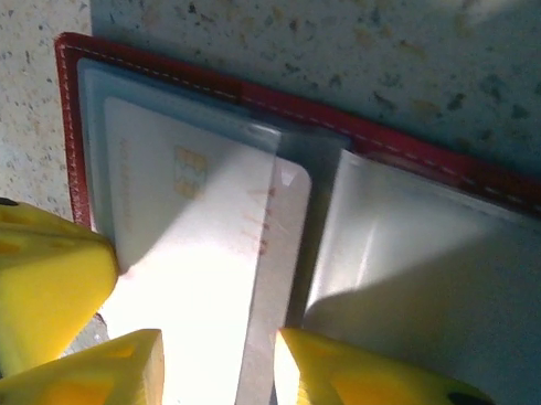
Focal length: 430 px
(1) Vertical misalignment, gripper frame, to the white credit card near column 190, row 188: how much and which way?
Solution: Up by 31 millimetres
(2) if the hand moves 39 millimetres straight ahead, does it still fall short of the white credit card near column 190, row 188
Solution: Nope
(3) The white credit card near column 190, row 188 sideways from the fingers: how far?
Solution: Left by 6 millimetres
